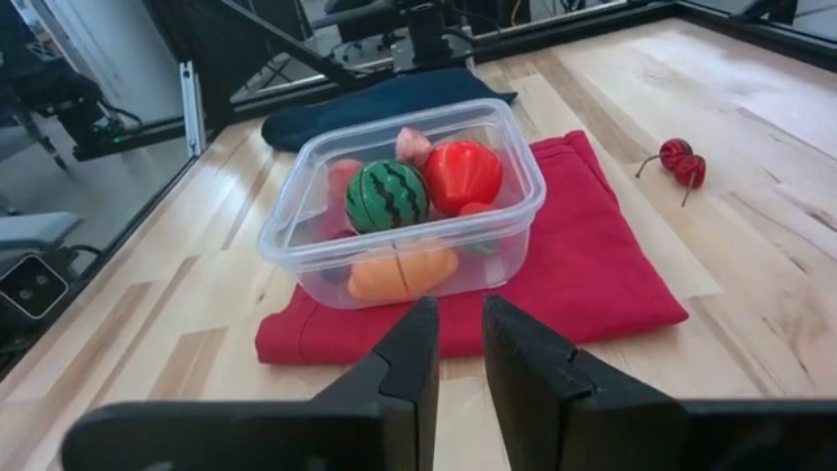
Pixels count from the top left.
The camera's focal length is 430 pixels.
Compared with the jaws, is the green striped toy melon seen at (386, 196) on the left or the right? From what I can see, left.
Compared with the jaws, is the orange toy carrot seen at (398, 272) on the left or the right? From what I can see, left.
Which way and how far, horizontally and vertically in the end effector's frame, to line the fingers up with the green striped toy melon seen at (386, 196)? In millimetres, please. The alignment correction needed for the green striped toy melon seen at (386, 196) in the gripper's own frame is 33 mm left and 20 mm down.
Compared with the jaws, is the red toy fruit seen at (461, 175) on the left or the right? From what I can see, right.
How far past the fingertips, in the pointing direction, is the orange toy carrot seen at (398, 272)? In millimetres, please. Around 130 mm forward.
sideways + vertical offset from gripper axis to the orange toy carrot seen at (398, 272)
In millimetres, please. Aligning the claw with the orange toy carrot seen at (398, 272) in the gripper's own frame takes 23 mm left and 51 mm down.
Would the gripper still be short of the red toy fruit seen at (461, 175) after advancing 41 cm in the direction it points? No
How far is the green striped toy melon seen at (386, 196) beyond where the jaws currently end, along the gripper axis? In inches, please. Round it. The green striped toy melon seen at (386, 196): 7 in.
